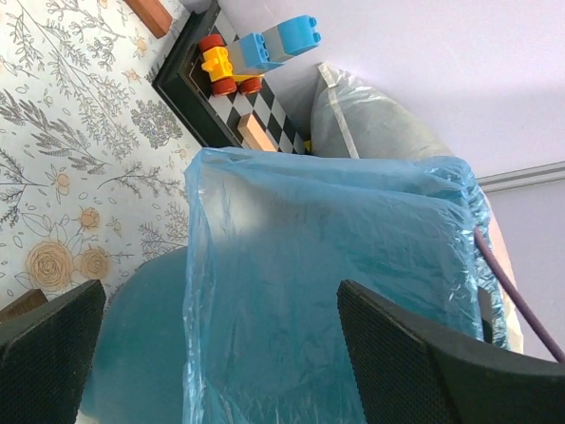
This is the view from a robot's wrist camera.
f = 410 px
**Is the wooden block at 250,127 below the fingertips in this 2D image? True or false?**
False

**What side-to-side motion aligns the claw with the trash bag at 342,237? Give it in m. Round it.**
0.05 m to the right

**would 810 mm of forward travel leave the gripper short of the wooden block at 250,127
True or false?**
False

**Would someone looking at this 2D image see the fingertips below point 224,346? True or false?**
False

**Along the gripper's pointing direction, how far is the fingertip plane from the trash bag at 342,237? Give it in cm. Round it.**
3 cm

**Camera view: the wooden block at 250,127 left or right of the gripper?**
Right

